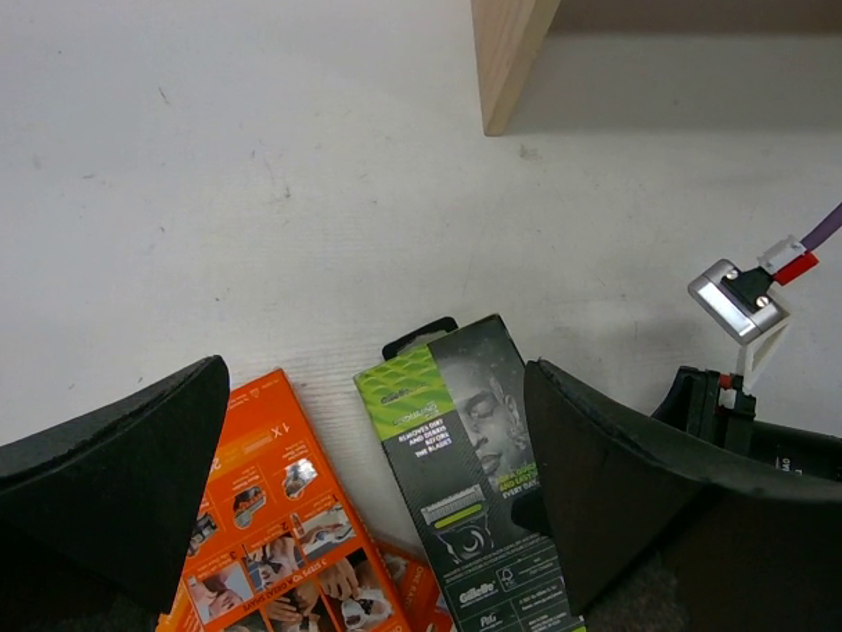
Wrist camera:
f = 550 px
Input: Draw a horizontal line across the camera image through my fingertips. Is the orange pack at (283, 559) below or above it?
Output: Below
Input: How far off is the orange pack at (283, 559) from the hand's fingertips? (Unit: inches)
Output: 8.3 in
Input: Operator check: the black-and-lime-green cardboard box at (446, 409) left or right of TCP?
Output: Right
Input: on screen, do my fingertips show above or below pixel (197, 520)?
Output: Above
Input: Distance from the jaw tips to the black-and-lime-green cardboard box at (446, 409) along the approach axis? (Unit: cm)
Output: 7.7 cm
